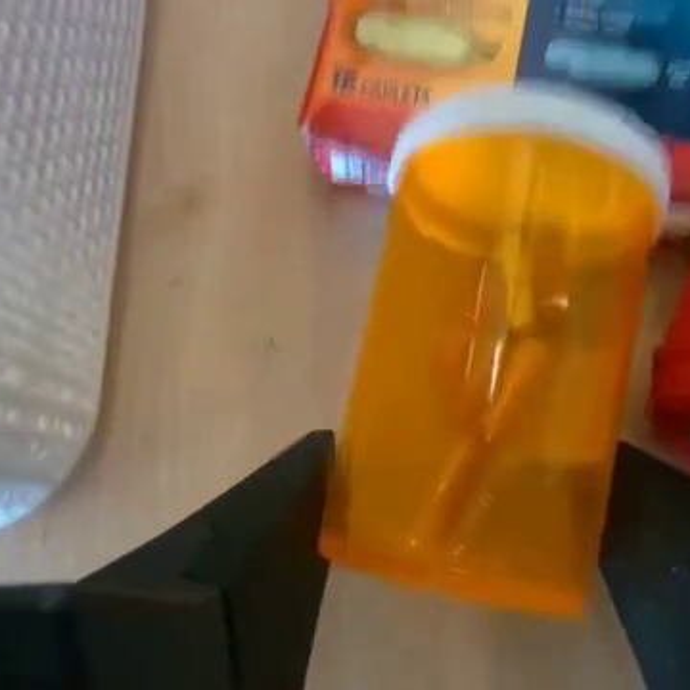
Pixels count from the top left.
Input: how far away is the orange vial at column 495, row 365 from the camera in this shot
Output: 3.4 inches
Input: How much jaw opening does the orange vial at column 495, row 365 require?
Output: 1.5 inches
Input: How long is the orange vial at column 495, row 365, measured along its longest visible side?
Output: 2.9 inches
